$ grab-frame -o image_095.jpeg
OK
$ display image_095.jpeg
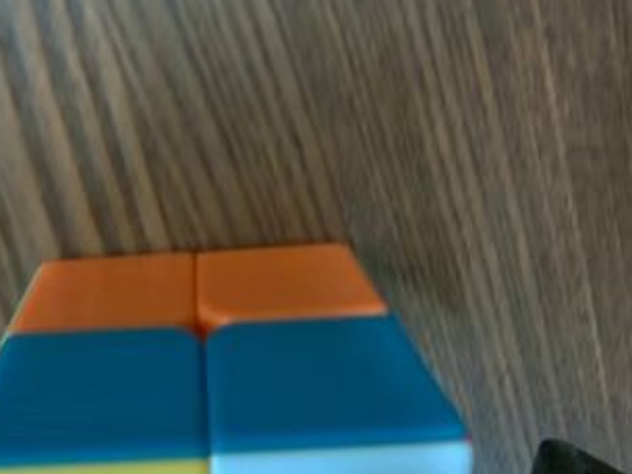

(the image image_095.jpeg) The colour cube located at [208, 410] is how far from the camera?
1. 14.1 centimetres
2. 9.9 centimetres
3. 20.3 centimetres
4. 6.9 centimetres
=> 4
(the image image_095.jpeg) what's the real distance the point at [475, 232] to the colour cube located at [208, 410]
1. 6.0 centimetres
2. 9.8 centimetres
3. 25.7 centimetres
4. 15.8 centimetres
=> 1
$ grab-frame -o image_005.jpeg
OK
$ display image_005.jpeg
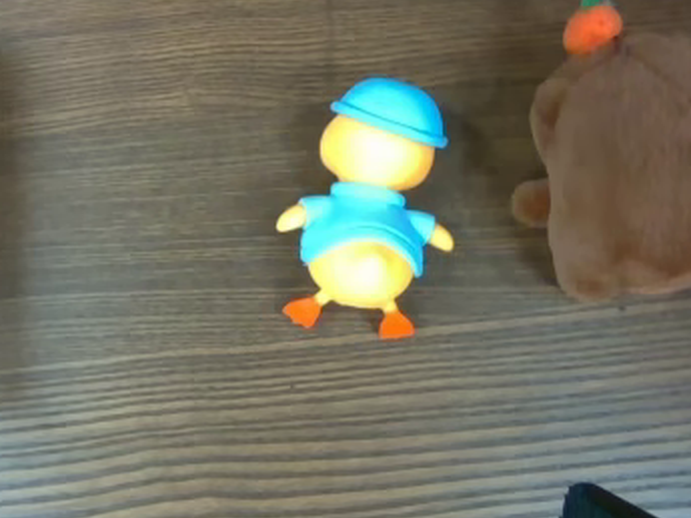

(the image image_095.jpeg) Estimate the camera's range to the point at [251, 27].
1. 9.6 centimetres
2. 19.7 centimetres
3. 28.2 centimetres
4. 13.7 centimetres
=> 1
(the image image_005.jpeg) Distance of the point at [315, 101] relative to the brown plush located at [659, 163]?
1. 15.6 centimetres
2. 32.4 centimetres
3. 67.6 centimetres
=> 1
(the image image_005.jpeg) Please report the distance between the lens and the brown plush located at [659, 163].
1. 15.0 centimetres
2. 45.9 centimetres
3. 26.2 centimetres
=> 3
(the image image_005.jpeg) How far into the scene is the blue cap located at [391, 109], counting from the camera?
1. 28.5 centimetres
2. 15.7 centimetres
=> 1
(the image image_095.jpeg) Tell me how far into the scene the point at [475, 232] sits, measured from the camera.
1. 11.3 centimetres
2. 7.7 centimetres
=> 1
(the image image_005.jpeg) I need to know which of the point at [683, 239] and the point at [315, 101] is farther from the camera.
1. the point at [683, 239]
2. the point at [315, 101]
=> 2
